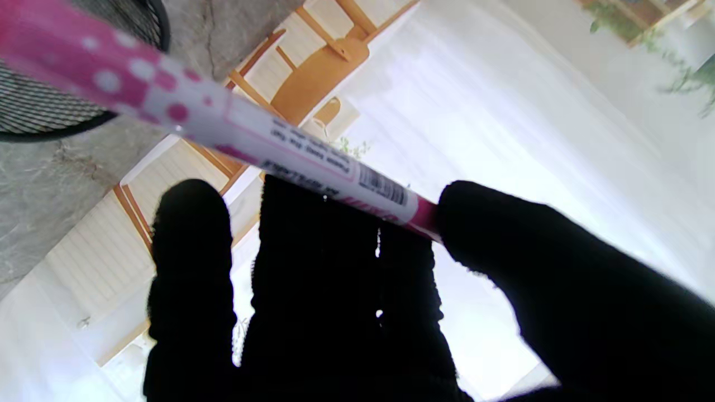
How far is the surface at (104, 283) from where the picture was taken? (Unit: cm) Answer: approx. 42.0 cm
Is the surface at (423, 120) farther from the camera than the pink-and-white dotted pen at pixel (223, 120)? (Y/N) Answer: Y
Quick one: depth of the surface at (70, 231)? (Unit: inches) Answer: approx. 16.7 in
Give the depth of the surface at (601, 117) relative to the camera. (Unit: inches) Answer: approx. 14.1 in
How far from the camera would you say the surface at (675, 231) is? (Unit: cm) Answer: approx. 34.3 cm
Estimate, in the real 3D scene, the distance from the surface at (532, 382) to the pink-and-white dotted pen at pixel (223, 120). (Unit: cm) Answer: approx. 43.2 cm
